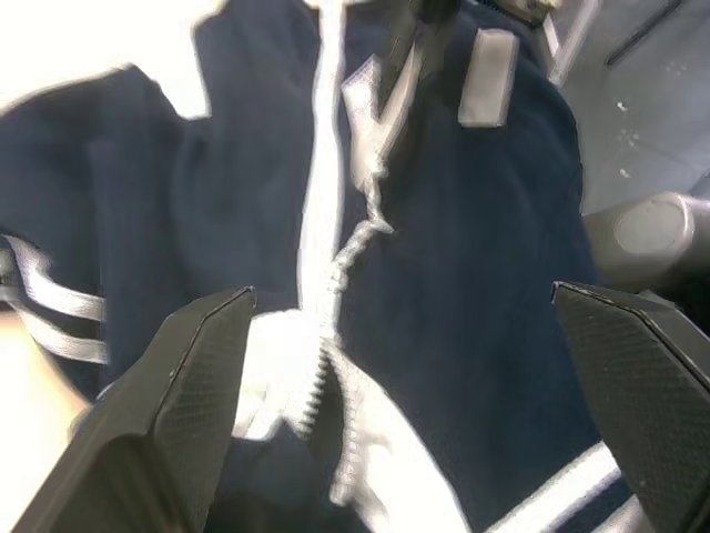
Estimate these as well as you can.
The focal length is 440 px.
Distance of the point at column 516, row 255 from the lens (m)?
0.230 m
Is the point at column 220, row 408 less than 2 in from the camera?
No
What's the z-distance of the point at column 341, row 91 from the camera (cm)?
26.5 cm
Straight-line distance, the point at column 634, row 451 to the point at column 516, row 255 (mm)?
165 mm
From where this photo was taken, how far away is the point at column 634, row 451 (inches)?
2.9 in
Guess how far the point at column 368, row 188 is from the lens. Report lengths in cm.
23.6 cm
